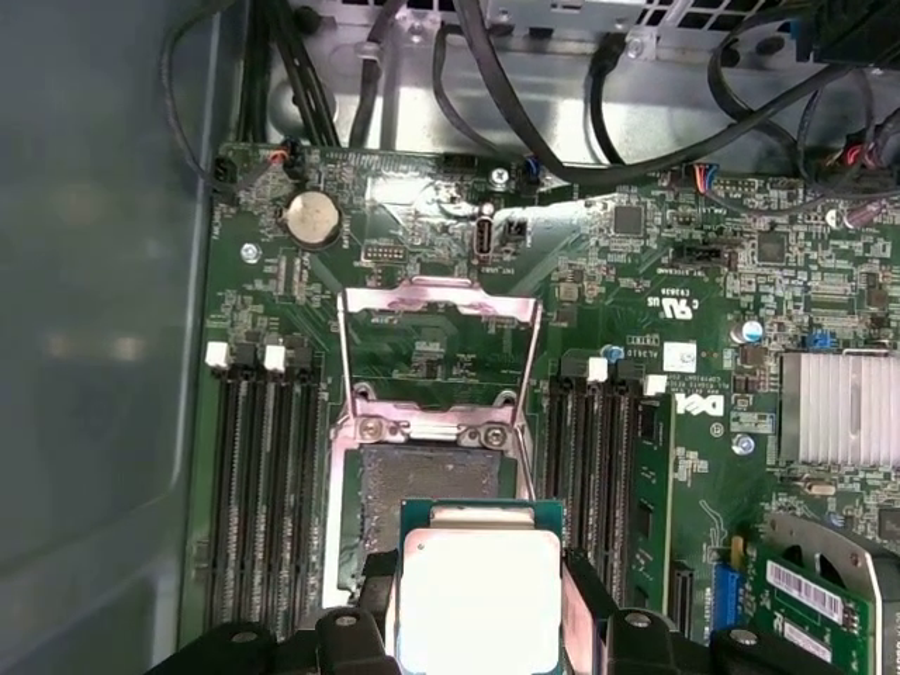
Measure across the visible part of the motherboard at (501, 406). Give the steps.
Actual size: about 23.5 cm
Edges: (196, 392), (826, 421)
Size in pixels = sqrt((826 - 196)^2 + (421 - 392)^2) = 631 px
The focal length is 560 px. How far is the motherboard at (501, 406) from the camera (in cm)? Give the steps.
Depth = focal length * actual size / size in pixels = 560 * 23.5 / 631 = 20.9 cm
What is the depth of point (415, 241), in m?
0.217
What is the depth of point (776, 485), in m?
0.215
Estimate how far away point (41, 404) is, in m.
0.129
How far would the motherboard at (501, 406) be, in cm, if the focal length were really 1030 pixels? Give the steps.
Depth = focal length * actual size / size in pixels = 1030 * 23.5 / 631 = 38.4 cm
